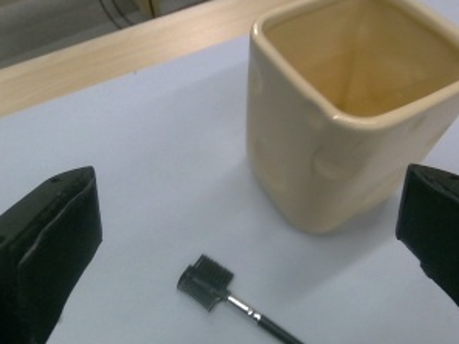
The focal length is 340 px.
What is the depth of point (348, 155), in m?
0.133
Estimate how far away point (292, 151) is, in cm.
15.8
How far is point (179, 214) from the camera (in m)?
0.223
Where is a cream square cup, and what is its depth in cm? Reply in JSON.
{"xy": [369, 72], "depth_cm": 19.8}
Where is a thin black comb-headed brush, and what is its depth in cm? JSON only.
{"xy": [205, 279], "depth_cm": 19.5}
